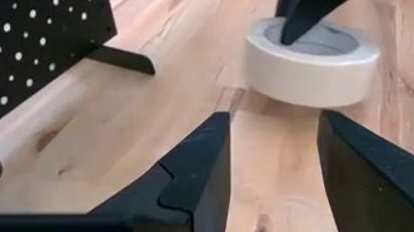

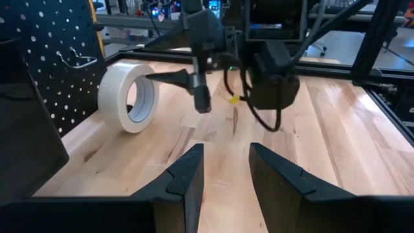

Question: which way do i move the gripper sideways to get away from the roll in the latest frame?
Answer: Right.

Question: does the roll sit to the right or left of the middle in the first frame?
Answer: Right.

